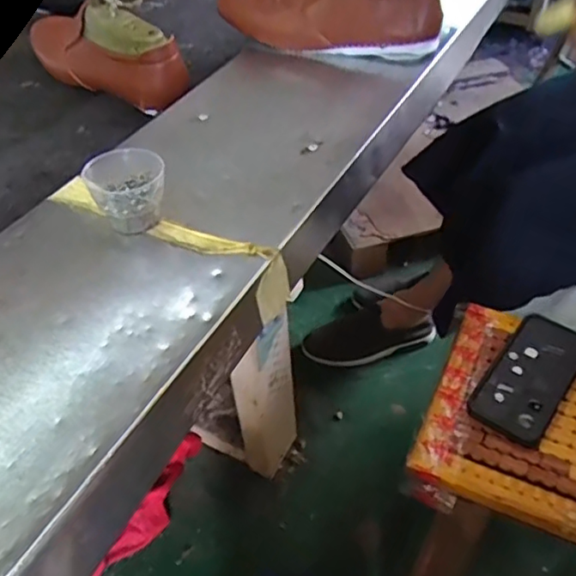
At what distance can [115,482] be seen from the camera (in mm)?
374

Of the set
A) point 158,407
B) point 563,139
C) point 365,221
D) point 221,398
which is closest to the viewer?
point 158,407

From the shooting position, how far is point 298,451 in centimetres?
113.9

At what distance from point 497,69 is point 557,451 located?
5.842 feet

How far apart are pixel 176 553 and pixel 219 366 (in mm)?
718

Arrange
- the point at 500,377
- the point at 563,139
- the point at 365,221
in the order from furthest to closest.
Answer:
the point at 365,221 → the point at 563,139 → the point at 500,377

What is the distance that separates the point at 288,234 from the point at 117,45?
0.364 meters

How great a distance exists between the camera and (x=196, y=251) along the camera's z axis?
1.589 ft

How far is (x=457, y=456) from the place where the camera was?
613 millimetres

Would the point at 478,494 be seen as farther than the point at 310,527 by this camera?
No

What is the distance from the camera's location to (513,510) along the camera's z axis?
58.3cm

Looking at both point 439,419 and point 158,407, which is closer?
point 158,407

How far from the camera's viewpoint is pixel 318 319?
1.378 meters

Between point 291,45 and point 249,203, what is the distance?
312 millimetres

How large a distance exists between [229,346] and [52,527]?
6.38 inches

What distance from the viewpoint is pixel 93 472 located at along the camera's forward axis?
358 mm

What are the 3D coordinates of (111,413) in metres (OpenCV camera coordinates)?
(-0.111, 0.079, 0.385)

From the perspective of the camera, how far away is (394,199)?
151.2 cm

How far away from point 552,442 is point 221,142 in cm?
45.5

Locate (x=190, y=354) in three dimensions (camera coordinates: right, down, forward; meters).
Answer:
(-0.067, 0.045, 0.413)

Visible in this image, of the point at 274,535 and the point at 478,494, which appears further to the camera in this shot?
the point at 274,535

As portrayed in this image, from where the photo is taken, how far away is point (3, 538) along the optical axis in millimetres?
340

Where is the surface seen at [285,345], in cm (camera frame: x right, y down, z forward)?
(-0.4, 8.5, 89.8)
